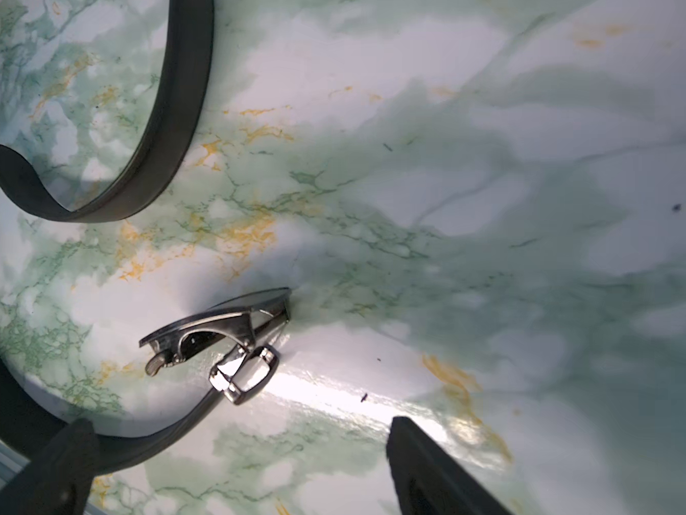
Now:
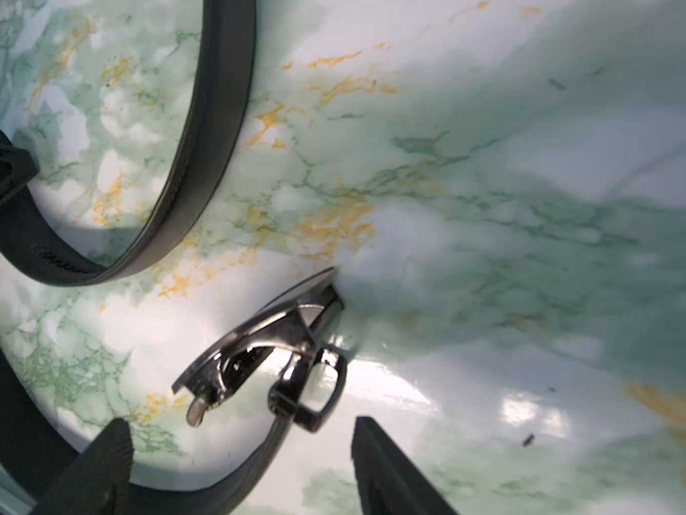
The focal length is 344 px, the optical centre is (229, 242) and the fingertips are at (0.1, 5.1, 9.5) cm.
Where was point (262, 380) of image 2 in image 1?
[205, 357]
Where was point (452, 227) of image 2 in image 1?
[323, 239]
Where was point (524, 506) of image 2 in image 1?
[361, 449]
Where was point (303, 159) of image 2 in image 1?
[232, 180]
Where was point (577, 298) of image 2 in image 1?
[395, 295]
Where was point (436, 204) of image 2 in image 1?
[315, 222]
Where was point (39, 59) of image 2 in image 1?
[45, 78]
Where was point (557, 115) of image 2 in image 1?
[388, 168]
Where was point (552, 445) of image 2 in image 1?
[378, 401]
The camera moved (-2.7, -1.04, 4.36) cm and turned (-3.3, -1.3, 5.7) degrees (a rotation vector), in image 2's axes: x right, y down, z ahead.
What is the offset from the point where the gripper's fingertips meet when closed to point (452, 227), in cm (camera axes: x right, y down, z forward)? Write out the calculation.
Match in image 1: (323, 239)
Lens distortion: small
With the camera's turn undone = (323, 239) rotated by (3.3, 1.3, -5.7) degrees = (330, 209)
Shift in x = 330 - 452 = -122 px
Pixels from centre = 330 - 229 = 101 px
Depth = (focal length * move right - pixels from centre * move ahead) / shift = (344 * (-2.7) - 101 * 4.36) / (-122) = (-928.8 - 440.36) / (-122) = -1369.16 / (-122) = 11.2 cm
Right of the camera = (x - centre x) * depth / focal length = (452 - 229) * 11.2 / 344 = 7.3 cm
Down from the camera = (y - centre y) * depth / focal length = (227 - 242) * 11.2 / 344 = -0.5 cm
From the fingertips = (right, down, depth) - fingertips = (7.3, -0.5, 11.2) - (0.1, 5.1, 9.5) = (7.2, -5.6, 1.7) cm
Is that point where the fingertips would close? no
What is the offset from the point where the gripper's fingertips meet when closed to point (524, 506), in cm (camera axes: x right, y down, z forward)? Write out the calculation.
Match in image 1: (361, 449)
Lens distortion: small
With the camera's turn undone = (361, 449) rotated by (3.3, 1.3, -5.7) degrees = (384, 411)
Shift in x = 384 - 524 = -140 px
Pixels from centre = 384 - 229 = 155 px
Depth = (focal length * move right - pixels from centre * move ahead) / shift = (344 * (-2.7) - 155 * 4.36) / (-140) = (-928.8 - 675.8) / (-140) = -1604.6 / (-140) = 11.5 cm
Right of the camera: about 9.9 cm
Down from the camera: about 8.3 cm
From the fingertips = (right, down, depth) - fingertips = (9.9, 8.3, 11.5) - (0.1, 5.1, 9.5) = (9.8, 3.2, 2.0) cm
Is that point where the fingertips would close? no
